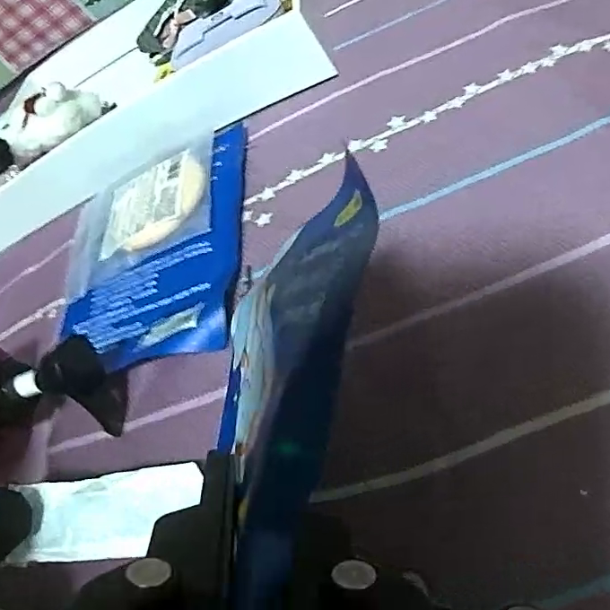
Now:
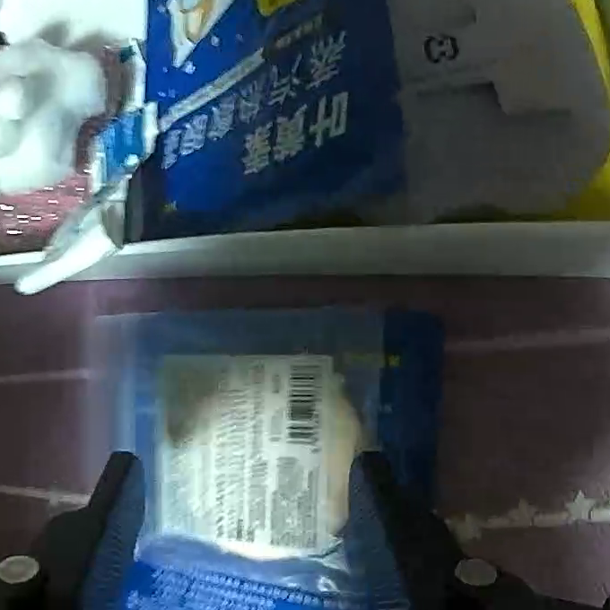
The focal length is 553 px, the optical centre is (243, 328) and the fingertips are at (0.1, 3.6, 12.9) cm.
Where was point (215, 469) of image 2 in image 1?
[130, 209]
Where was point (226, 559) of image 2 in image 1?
[131, 256]
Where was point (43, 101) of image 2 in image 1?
[69, 98]
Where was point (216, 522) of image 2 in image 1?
[128, 233]
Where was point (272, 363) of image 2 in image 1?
[162, 163]
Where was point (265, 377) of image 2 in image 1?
[159, 168]
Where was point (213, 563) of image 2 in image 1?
[125, 266]
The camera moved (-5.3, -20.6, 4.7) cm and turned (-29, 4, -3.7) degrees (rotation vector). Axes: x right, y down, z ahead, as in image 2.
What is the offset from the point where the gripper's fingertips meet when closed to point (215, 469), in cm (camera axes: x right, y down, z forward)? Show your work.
Same point in image 1: (130, 209)
Lens distortion: small
Corrected for the turn = (130, 209) rotated by (29, -4, 3.7) degrees = (68, -175)
Disparity in y = -175 - 469 = -644 px
Pixels from centre = -175 - 328 = -503 px
Depth = (focal length * move down - pixels from centre * move ahead) / disparity = (553 * (-20.6) - (-503) * 4.7) / (-644) = (-11391.8 - (-2364.1)) / (-644) = -9027.7 / (-644) = 14.0 cm
Right of the camera = (x - centre x) * depth / focal length = (215 - 243) * 14.0 / 553 = -0.7 cm
Down from the camera = (y - centre y) * depth / focal length = (469 - 328) * 14.0 / 553 = 3.6 cm
From the fingertips = (right, down, depth) - fingertips = (-0.7, 3.6, 14.0) - (0.1, 3.6, 12.9) = (-0.8, 0.0, 1.1) cm
Between the fingers? maybe
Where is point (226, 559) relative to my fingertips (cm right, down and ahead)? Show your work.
Same point in image 1: (131, 256)
Lens distortion: significant, but it mostly cancels in the depth
Corrected for the turn = (131, 256) rotated by (29, -4, 3.7) degrees = (74, -97)
Disparity in y = -97 - 559 = -656 px
Pixels from centre = -97 - 328 = -425 px
Depth = (focal length * move down - pixels from centre * move ahead) / disparity = (553 * (-20.6) - (-425) * 4.7) / (-656) = (-11391.8 - (-1997.5)) / (-656) = -9394.3 / (-656) = 14.3 cm
Right of the camera ~ -0.5 cm
Down from the camera ~ 6.4 cm
From the fingertips = (right, down, depth) - fingertips = (-0.5, 6.4, 14.3) - (0.1, 3.6, 12.9) = (-0.6, 2.8, 1.4) cm
Between the fingers? no
